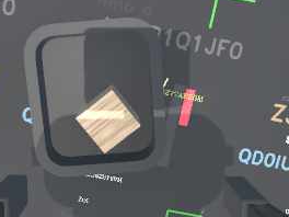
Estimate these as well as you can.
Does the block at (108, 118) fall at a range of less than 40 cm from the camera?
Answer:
Yes.
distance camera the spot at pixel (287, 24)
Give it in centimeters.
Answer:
26.4 cm.
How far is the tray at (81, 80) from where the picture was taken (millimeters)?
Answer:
256 mm.
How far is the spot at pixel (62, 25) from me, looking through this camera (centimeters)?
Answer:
22.7 cm.
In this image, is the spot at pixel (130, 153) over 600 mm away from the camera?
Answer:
No.
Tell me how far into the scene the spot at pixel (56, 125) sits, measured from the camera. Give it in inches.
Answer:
10.3 in.
